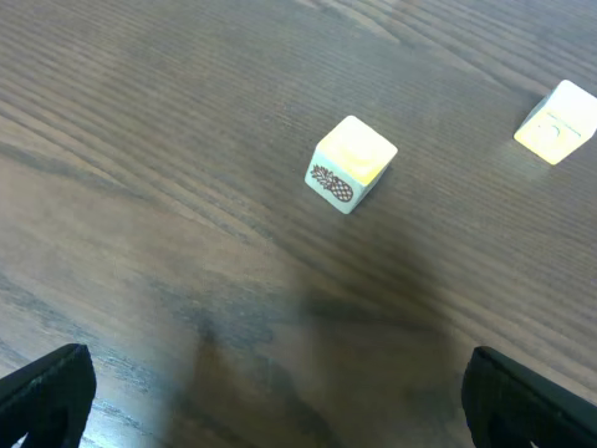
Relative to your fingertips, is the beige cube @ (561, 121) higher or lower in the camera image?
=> higher
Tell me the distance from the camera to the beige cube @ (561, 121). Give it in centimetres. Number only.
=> 21.9
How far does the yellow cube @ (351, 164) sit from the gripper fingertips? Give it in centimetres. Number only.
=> 11.1
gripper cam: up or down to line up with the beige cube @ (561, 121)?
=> up
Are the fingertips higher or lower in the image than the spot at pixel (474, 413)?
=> higher
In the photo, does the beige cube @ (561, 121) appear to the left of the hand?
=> no
